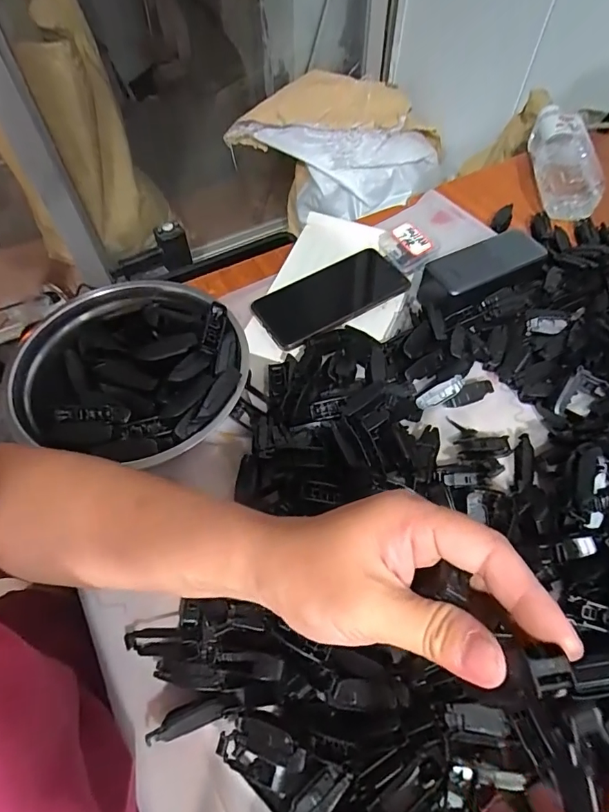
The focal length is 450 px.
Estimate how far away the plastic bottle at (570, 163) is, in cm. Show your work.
Edges: (550, 104), (579, 220)
Physical span ≈ 15.7 cm
Span in pixels = √((579 - 550)² + (220 - 104)²) = 120 px
Distance from the camera = focal length · physical span / span in pixels = 450 · 15.7 / 120 = 58.9 cm
